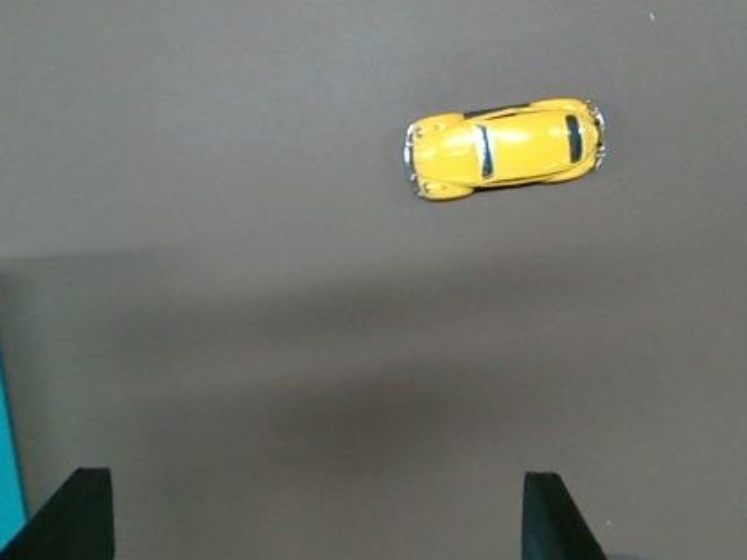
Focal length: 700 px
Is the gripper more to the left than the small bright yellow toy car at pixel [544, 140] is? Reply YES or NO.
YES

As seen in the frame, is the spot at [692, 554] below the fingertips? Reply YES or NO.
YES

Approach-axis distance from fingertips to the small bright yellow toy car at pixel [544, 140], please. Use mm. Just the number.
223

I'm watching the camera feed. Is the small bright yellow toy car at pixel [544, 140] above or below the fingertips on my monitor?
above

